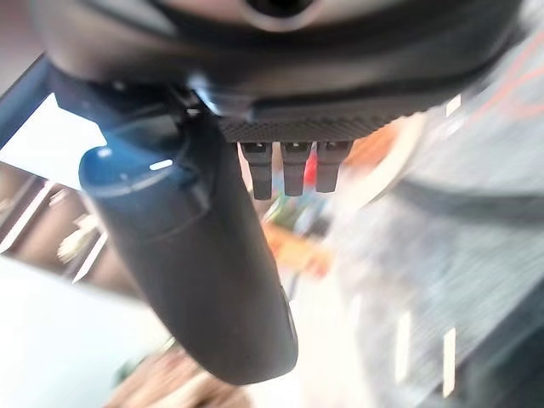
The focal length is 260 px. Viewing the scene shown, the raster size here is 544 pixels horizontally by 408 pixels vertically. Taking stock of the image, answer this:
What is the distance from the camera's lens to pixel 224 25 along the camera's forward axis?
0.135 feet

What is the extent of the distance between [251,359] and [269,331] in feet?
0.038

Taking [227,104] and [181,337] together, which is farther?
[181,337]

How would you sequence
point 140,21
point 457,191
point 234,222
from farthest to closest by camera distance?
point 457,191 → point 234,222 → point 140,21

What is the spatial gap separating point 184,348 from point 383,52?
0.298 feet

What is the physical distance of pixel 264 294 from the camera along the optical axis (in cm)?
8.0

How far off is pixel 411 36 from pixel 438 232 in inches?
11.36

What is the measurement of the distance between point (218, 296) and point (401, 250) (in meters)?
0.308

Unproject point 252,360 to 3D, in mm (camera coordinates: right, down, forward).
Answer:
(-7, 50, 86)

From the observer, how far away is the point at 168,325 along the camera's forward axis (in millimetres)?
73

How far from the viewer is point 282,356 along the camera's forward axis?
9.4cm

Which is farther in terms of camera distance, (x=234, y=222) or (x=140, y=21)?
(x=234, y=222)

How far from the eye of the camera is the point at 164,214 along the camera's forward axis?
2.24 inches

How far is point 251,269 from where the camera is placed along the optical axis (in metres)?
0.073

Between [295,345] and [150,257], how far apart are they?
0.070 metres

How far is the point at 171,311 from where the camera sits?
0.230 ft

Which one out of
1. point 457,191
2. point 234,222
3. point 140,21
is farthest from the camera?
point 457,191

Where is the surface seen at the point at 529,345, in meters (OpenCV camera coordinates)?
(0.165, 0.086, 0.163)

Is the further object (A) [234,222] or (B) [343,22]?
(A) [234,222]

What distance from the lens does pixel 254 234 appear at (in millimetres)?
73

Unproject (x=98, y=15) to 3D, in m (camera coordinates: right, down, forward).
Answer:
(-0.027, -0.031, 0.040)

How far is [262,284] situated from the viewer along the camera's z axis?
0.078 m

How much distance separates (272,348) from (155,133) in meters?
0.076
